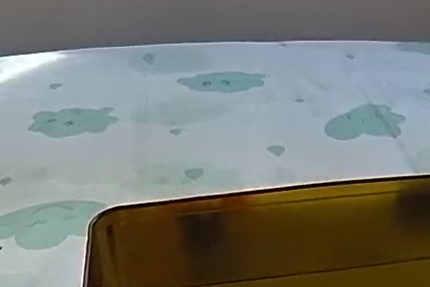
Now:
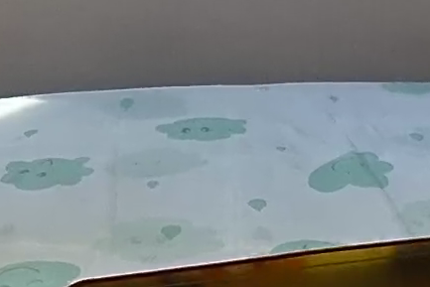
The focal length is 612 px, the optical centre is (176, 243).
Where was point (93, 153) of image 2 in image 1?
[118, 103]
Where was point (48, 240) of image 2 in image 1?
[77, 182]
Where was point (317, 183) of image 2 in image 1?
[333, 131]
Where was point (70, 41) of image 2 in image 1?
[91, 0]
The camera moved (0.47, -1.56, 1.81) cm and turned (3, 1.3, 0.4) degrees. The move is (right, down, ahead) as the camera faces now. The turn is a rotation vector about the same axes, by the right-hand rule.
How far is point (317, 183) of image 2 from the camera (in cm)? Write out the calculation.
In image 1: (333, 131)
Lens distortion: too large to triangulate
Estimated depth ≈ 38.2 cm
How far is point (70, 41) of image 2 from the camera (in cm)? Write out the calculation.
In image 1: (91, 0)
Lens distortion: too large to triangulate
Estimated depth ≈ 61.7 cm
